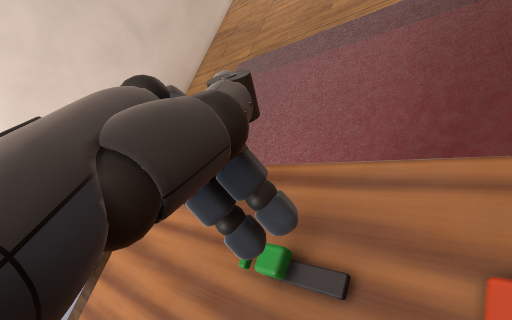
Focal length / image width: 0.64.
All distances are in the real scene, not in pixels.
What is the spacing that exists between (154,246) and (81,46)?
95.08 inches

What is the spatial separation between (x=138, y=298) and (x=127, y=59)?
2550mm

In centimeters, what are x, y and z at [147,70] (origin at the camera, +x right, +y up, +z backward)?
(-89.3, 73.7, -275.6)

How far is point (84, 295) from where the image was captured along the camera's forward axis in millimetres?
2348

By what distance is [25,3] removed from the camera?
2.193 metres

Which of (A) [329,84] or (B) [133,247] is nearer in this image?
(B) [133,247]

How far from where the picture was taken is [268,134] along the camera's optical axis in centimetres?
178.7

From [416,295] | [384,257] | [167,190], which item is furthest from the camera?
[384,257]

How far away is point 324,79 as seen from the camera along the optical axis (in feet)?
5.584

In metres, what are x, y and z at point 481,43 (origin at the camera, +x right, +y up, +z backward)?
(0.807, 0.417, -1.198)

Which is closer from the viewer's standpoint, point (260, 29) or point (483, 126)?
point (483, 126)

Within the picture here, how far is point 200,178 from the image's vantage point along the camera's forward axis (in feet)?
0.281

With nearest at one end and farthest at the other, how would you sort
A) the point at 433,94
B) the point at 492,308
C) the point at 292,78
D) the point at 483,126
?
the point at 492,308 → the point at 483,126 → the point at 433,94 → the point at 292,78

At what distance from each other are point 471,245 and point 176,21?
10.293ft

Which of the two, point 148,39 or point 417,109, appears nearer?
point 417,109

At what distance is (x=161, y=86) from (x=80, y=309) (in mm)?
2674

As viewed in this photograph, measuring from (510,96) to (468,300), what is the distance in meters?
1.091

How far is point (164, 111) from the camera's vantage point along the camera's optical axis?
0.270ft

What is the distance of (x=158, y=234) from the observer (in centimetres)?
50.1

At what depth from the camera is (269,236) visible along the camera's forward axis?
35.0 cm

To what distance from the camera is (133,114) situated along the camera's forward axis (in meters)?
0.079

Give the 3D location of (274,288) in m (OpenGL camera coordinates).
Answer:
(0.017, -0.120, -0.313)

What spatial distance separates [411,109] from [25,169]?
4.483 ft
